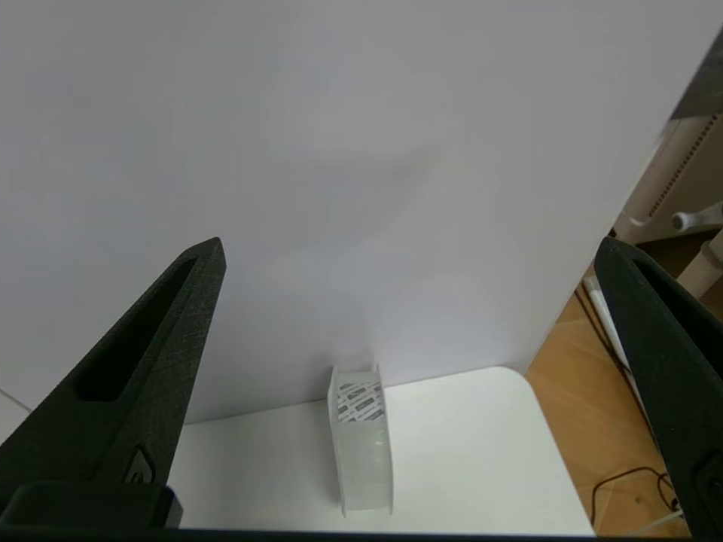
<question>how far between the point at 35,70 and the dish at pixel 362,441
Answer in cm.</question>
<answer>roughly 28.2 cm</answer>
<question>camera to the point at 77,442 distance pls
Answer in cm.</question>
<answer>roughly 7.0 cm</answer>
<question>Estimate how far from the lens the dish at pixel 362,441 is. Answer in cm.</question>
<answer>roughly 34.4 cm</answer>
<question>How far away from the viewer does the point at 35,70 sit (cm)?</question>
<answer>roughly 16.7 cm</answer>
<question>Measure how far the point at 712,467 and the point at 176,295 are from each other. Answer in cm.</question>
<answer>roughly 10.2 cm</answer>
